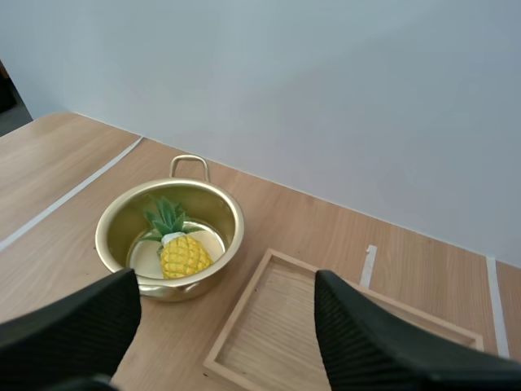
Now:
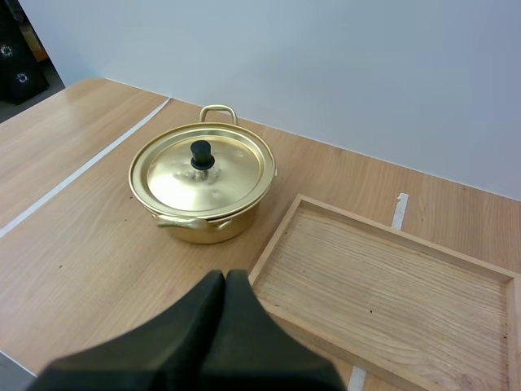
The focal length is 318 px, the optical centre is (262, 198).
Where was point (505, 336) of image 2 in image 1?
out of view
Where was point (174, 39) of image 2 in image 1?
[148, 83]
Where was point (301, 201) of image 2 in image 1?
[271, 256]
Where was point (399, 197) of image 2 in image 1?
[368, 250]
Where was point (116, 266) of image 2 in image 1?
hidden
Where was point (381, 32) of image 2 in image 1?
[350, 95]
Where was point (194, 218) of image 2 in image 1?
[159, 286]
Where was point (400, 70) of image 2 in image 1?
[368, 130]
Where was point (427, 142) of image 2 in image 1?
[394, 196]
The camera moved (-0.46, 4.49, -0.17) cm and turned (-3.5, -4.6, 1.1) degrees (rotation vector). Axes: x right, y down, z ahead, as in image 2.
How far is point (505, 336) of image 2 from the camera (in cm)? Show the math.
Same point in image 1: out of view, so can't triangulate
Depth ~ 30.9 cm
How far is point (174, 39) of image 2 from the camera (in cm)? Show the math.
Same point in image 1: (148, 83)
Lens distortion: small
With the camera's turn undone = (148, 83) rotated by (3.5, 4.6, -1.1) degrees = (171, 66)
Disparity in y = 66 - 39 = 27 px
Pixels from centre = 66 - 198 = -132 px
Depth = (focal length * move down - pixels from centre * move ahead) / disparity = (318 * 4.49 - (-132) * (-0.17)) / 27 = (1427.82 - 22.44) / 27 = 1405.38 / 27 = 52.1 cm
